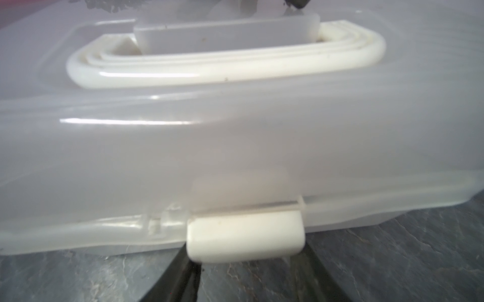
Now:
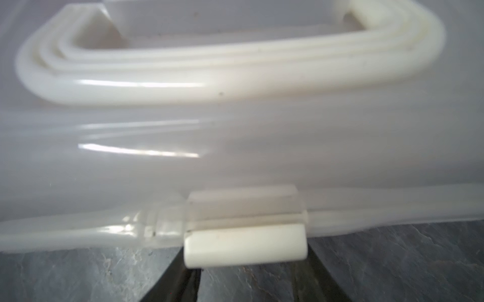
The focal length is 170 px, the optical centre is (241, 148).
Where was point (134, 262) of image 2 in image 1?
[126, 286]
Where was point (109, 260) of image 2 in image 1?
[97, 286]
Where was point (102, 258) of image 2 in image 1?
[90, 284]
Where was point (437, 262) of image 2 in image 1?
[441, 270]
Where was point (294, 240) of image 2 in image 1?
[291, 226]
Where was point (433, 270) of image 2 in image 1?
[438, 279]
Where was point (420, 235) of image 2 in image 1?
[419, 243]
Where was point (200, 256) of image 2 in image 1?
[202, 244]
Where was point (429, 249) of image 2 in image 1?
[430, 256]
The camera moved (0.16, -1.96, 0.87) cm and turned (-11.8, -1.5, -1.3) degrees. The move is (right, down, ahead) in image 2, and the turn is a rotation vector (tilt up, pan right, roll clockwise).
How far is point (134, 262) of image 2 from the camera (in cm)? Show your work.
In image 1: (126, 286)
Lens distortion: small, but non-square pixels can throw off triangulation
Depth ≈ 13.7 cm
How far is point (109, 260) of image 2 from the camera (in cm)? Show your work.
In image 1: (97, 286)
Lens distortion: small, but non-square pixels can throw off triangulation
Depth ≈ 13.8 cm
